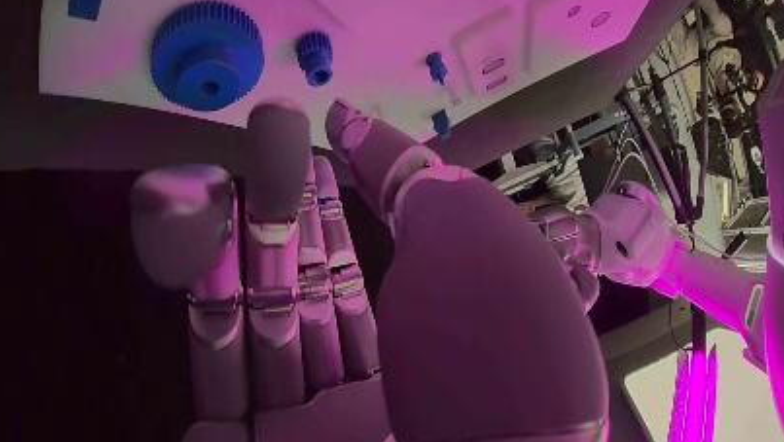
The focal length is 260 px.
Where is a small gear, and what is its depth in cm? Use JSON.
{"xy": [316, 55], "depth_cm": 13.2}
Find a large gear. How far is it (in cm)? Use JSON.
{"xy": [207, 55], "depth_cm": 9.4}
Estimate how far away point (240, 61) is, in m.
0.11
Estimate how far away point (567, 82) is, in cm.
32.7
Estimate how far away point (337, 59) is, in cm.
16.2
